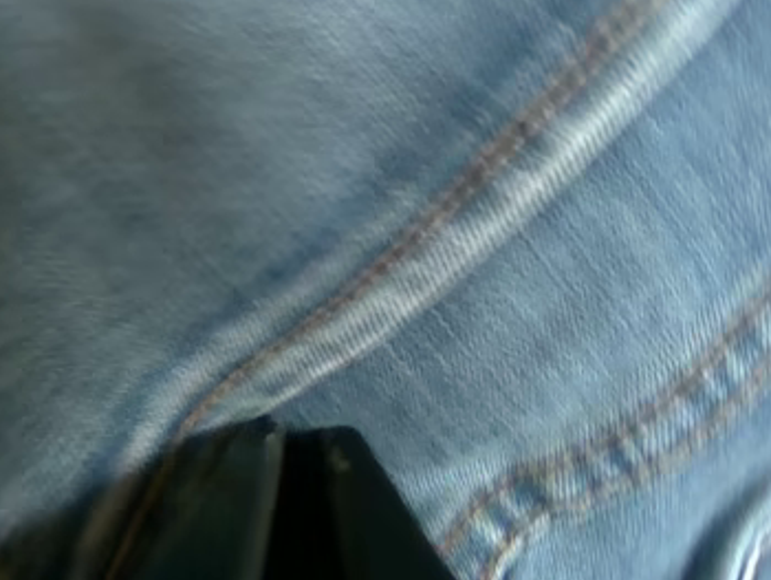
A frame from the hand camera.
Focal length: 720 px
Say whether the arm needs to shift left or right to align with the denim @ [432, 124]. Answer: right
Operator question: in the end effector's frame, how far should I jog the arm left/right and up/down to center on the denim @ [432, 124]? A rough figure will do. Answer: 0.02 metres right and 0.03 metres up
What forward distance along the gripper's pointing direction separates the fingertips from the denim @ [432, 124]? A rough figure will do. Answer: 0.06 metres
